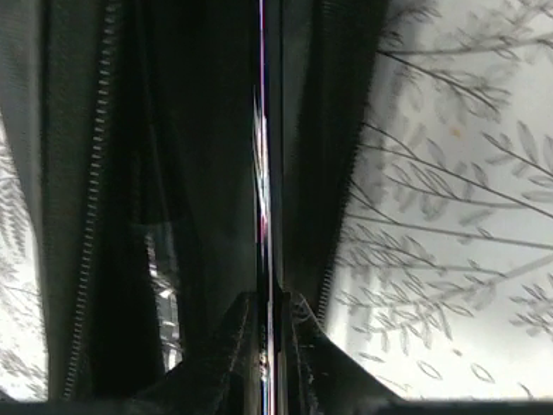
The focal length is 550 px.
Query: What's the distance between point x=296, y=88 and point x=3, y=379?
A: 33.6 centimeters
B: 7.7 centimeters
C: 12.6 centimeters
D: 20.6 centimeters
Result: A
Query: How far is it from point x=288, y=103 over to point x=339, y=124?
Result: 1.4 centimeters
Query: Distance, point x=469, y=75 to point x=436, y=99?
Result: 0.9 centimeters
Query: What's the camera depth reading for point x=3, y=379?
A: 21.9 centimeters
B: 37.2 centimeters
Result: B
Query: Compute the depth of point x=436, y=99 in camera coordinates.
A: 32.6 centimeters
B: 20.6 centimeters
C: 13.0 centimeters
Result: C
Query: In this picture, how far from the camera is point x=288, y=103?
A: 9.7 centimeters
B: 20.9 centimeters
C: 14.2 centimeters
Result: C
